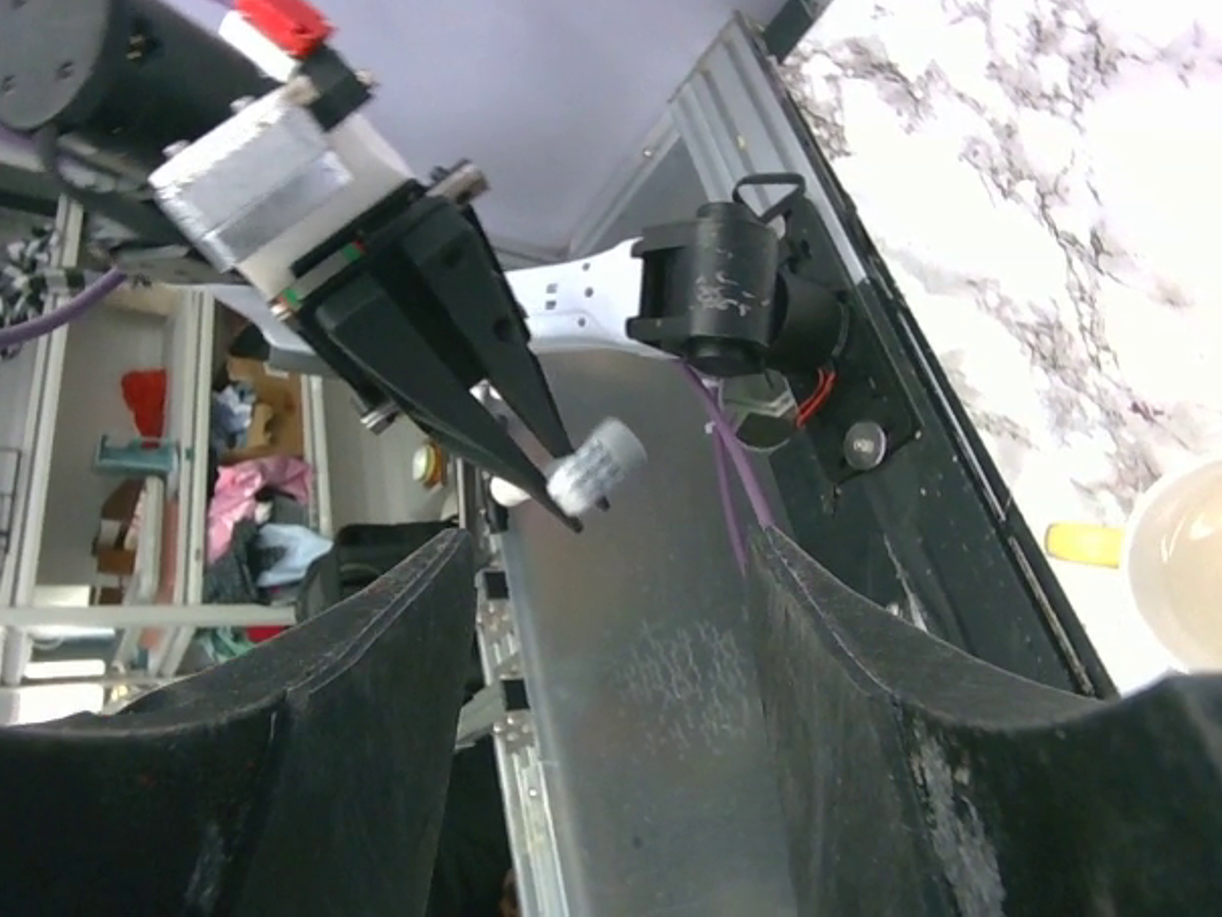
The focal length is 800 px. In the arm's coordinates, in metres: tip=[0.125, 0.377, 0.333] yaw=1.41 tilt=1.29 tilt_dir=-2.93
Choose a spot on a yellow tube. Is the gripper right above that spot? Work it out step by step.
Yellow tube: pixel (1083, 543)
Going straight down, the gripper lands at: (1118, 576)
Error right in the picture ≈ -0.009 m
Error up in the picture ≈ 0.013 m
Picture right, in the arm's axes = (cos(yaw), sin(yaw)) = (cos(1.41), sin(1.41)) = (0.160, 0.987)
Picture up, in the arm's axes = (-sin(yaw), cos(yaw)) = (-0.987, 0.160)
Move = error right × picture right + error up × picture up = -0.009 × (0.160, 0.987) + 0.013 × (-0.987, 0.160) = (-0.014, -0.007) m
Goal = tip + move = (0.125, 0.377) + (-0.014, -0.007) = (0.111, 0.370) m
Distance to move = √((-0.014)² + (-0.007)²) = 0.016 m
Lined up (within 0.02 m)? 0.016 < 0.02, so yes
